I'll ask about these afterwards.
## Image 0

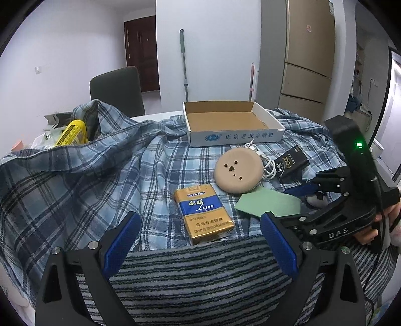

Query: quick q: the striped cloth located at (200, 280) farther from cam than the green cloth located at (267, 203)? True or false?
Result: false
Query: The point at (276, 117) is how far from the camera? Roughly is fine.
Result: about 18 in
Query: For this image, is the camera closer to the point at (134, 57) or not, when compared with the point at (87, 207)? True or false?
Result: false
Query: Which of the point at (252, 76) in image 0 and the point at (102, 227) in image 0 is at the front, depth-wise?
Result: the point at (102, 227) in image 0
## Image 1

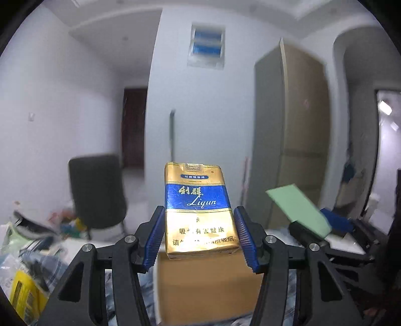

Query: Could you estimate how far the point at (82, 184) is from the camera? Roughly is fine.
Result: about 28 in
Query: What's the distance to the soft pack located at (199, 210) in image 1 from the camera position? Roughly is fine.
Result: about 5 in
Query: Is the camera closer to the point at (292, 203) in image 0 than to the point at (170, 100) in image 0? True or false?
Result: true
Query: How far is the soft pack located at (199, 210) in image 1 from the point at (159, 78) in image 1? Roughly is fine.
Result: about 53 in
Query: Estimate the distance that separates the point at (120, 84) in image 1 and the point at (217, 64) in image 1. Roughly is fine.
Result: about 125 in
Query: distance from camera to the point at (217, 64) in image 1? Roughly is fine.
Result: about 45 in
